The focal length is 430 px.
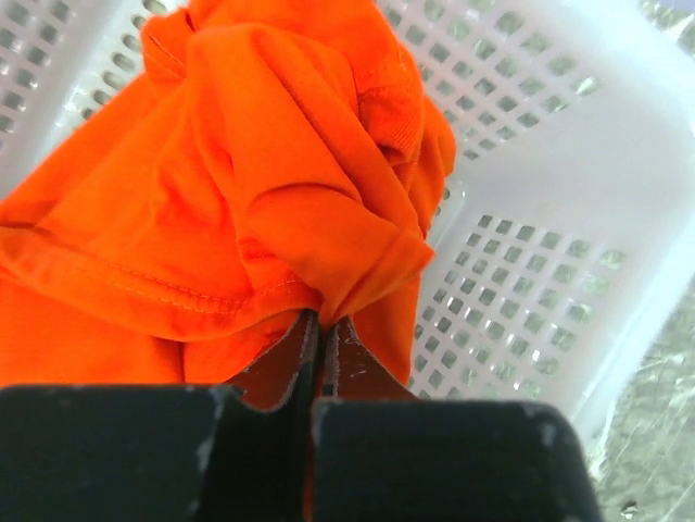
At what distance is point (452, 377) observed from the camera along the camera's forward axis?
0.175 m

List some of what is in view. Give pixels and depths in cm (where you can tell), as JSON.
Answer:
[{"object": "white plastic mesh basket", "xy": [532, 228]}, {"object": "bright orange-red cloth t-shirt", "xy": [239, 196], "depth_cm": 12.5}]

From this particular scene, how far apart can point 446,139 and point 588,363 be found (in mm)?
91

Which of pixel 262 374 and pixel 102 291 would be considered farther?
pixel 102 291

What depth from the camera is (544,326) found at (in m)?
0.149

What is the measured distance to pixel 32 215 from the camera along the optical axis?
17.2 cm

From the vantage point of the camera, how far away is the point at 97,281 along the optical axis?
15.1cm

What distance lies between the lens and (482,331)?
173 mm

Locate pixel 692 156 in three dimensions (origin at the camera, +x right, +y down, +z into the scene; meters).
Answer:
(0.100, -0.031, 0.122)

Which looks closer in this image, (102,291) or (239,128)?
(239,128)

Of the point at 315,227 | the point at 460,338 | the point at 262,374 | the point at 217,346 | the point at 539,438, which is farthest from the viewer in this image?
the point at 460,338

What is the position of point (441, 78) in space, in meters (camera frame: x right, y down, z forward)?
(0.036, -0.070, 0.159)

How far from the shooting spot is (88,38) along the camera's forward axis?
18.5 centimetres

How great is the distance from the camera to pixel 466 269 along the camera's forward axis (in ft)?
0.656

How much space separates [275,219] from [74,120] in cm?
14.0

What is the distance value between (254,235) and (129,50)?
129 millimetres

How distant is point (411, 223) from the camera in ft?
0.427

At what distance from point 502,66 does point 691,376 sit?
23.8 centimetres
